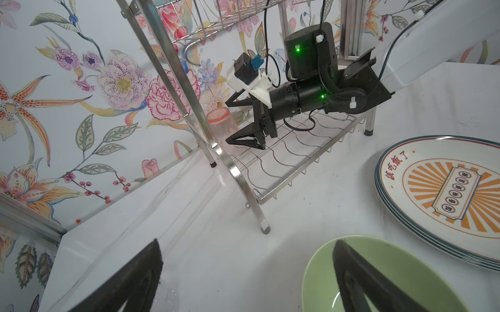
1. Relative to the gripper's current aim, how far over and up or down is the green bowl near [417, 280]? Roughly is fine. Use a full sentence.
Depth aside, aligning with the green bowl needs a move of 147 mm to the right and 72 mm down.
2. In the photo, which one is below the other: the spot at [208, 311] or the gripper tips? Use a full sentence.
The spot at [208, 311] appears below the gripper tips in the photo.
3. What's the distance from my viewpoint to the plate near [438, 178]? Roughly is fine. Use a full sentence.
The camera is separated from the plate near [438, 178] by 272 mm.
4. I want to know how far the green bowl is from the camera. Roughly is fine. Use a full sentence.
Seen from the camera, the green bowl lies at a depth of 151 mm.
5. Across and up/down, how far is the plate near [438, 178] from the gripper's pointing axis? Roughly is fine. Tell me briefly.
Shift 299 mm to the right and 69 mm down.
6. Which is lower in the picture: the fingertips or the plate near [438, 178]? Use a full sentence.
The fingertips are lower in the picture.
